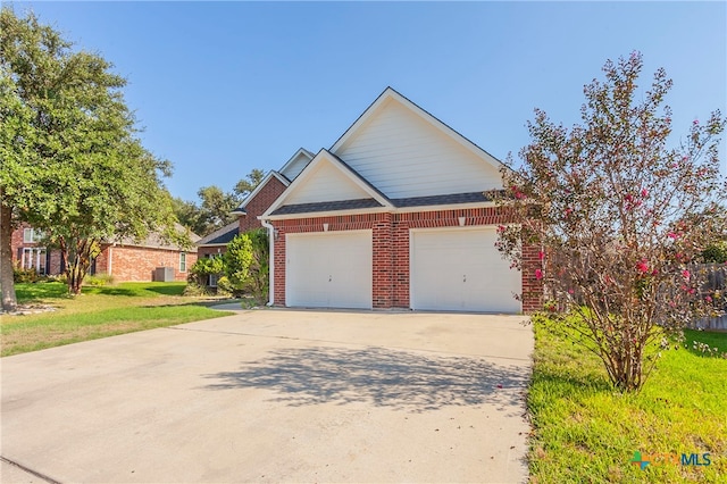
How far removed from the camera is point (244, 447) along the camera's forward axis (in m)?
3.10

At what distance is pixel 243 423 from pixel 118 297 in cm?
1911

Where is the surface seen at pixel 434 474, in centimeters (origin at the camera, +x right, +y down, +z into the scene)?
(48, 157, 263)

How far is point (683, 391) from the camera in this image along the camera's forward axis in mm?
4340

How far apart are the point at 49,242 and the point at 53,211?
15.2 m

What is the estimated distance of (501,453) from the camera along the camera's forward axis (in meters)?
2.89

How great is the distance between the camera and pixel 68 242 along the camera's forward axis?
19984mm

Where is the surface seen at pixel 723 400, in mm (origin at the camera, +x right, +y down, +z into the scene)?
(3825, 1686, 4133)

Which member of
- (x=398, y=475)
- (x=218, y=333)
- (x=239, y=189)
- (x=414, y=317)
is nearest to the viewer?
(x=398, y=475)

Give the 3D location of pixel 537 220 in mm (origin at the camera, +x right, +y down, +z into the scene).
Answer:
(2009, -242, 4477)

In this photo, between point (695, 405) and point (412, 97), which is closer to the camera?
point (695, 405)

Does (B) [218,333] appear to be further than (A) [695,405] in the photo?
Yes

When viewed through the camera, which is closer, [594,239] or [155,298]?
[594,239]

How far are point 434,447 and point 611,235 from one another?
2.95 metres

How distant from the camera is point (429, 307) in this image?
11.5 meters

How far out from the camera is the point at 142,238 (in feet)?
51.2

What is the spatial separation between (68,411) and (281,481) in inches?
113

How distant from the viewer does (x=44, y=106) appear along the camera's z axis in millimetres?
12023

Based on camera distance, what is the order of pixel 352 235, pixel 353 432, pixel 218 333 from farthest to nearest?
pixel 352 235, pixel 218 333, pixel 353 432

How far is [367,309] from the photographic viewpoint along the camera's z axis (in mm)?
11680

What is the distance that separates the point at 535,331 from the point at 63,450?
7.51 meters

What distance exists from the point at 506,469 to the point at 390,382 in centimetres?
212

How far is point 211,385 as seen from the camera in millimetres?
4691
